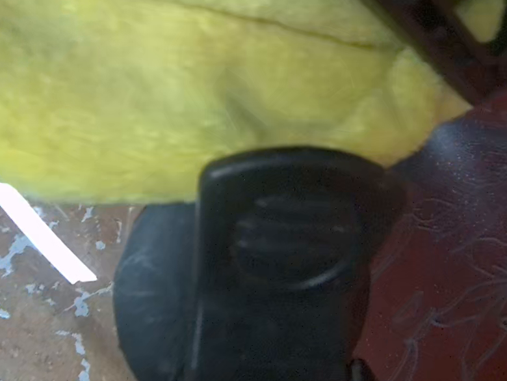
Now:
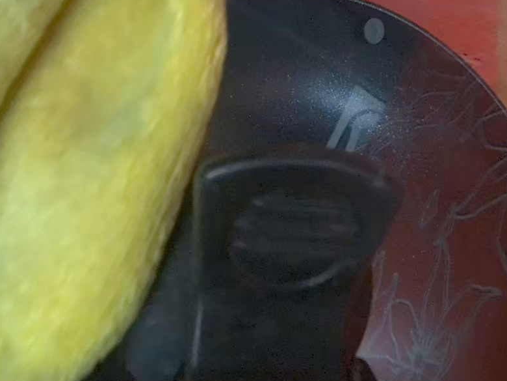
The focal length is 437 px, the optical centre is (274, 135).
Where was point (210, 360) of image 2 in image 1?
on the gripper
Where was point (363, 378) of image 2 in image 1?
on the gripper
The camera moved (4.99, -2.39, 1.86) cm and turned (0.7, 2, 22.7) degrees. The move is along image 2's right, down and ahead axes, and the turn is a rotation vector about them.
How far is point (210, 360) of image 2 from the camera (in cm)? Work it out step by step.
In image 1: it moves with the camera, so can't triangulate
Estimated depth ≈ 7.5 cm
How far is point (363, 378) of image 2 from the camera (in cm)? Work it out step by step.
In image 1: it moves with the camera, so can't triangulate
Estimated depth ≈ 8.5 cm
